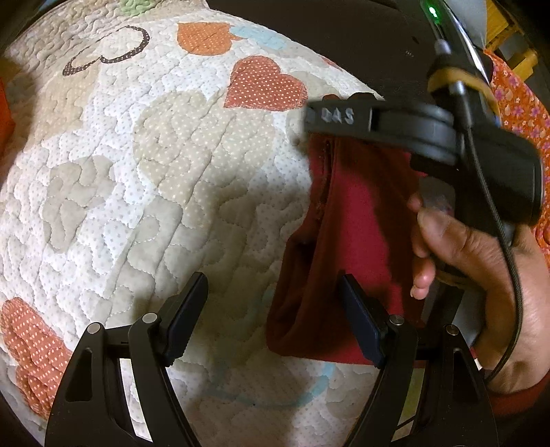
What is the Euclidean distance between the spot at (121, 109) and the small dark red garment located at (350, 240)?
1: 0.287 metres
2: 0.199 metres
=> 2: 0.199 metres
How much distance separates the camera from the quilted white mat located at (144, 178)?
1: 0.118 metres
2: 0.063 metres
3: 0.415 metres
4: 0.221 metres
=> 1: 0.118 metres
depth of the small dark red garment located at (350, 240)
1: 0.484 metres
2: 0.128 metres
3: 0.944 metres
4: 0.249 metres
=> 2: 0.128 metres
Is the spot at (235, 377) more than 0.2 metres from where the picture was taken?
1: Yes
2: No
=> 2: No
